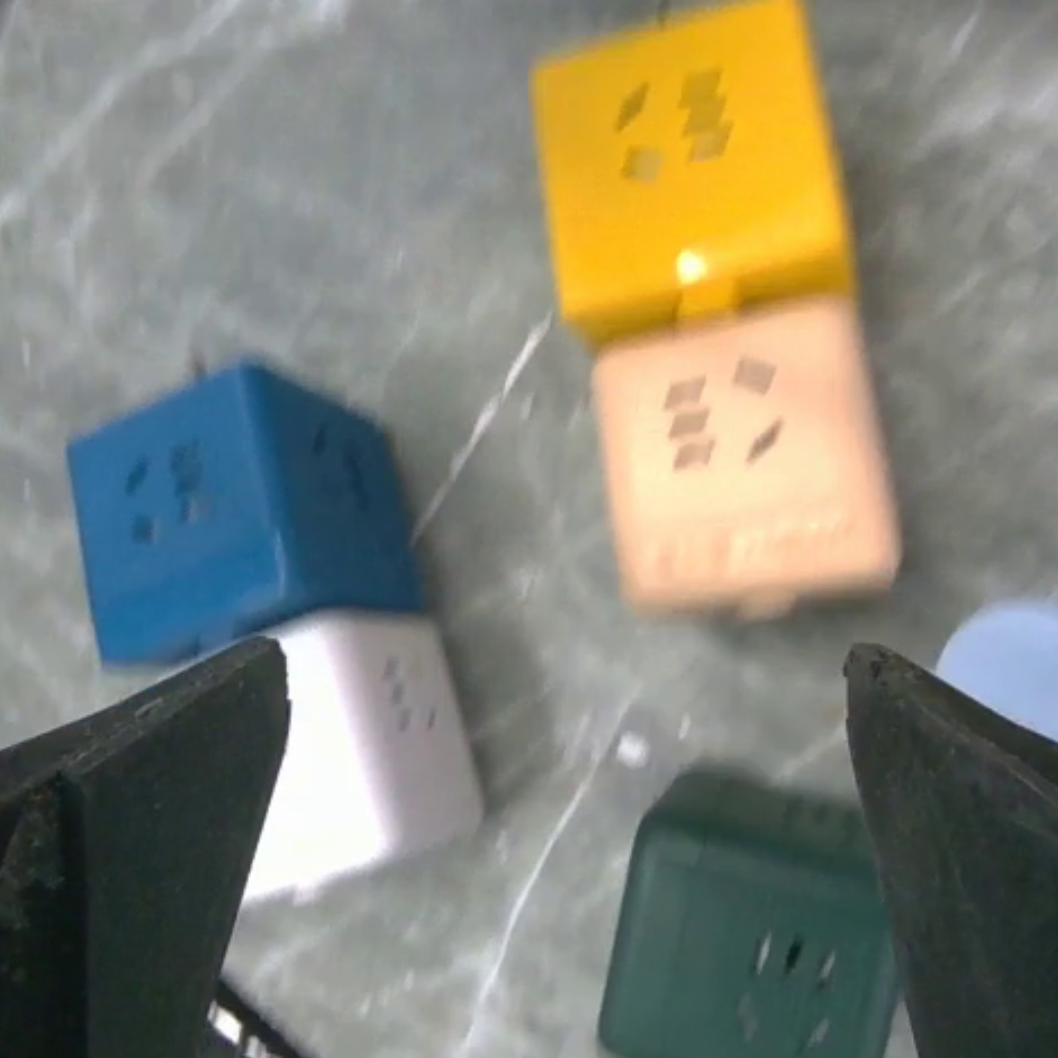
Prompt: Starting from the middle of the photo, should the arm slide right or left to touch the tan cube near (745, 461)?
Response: Right.

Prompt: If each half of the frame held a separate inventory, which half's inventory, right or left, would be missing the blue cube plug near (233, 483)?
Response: Right.

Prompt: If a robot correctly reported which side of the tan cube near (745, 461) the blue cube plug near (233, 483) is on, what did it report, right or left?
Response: Left.

